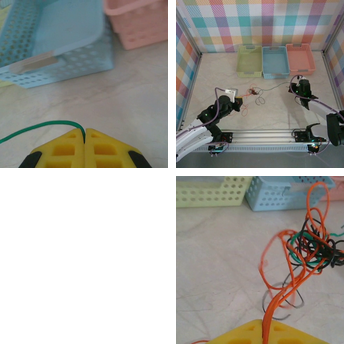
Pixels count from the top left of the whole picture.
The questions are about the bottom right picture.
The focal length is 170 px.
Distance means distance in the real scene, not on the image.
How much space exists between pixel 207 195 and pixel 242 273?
16.1 centimetres

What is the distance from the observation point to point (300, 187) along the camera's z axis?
35.3 cm

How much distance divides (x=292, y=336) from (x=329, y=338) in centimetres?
25.3

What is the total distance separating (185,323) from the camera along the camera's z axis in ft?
0.74

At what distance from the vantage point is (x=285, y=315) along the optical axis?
278 millimetres

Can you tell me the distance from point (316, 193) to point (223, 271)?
0.29 meters

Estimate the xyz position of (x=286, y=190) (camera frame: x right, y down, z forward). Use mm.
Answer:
(55, -142, 354)

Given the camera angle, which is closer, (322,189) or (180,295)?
(180,295)

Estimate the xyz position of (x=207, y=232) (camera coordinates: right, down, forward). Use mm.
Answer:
(-96, -51, 319)

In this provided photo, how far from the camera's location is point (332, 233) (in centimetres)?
43.8

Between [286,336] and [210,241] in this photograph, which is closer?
[286,336]

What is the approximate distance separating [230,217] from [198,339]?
236 mm

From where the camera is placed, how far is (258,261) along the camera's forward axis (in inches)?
12.60

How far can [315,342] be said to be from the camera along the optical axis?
6.6 cm

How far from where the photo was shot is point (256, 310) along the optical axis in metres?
0.27

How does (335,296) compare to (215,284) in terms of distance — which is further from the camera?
(335,296)

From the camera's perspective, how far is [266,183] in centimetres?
31.7
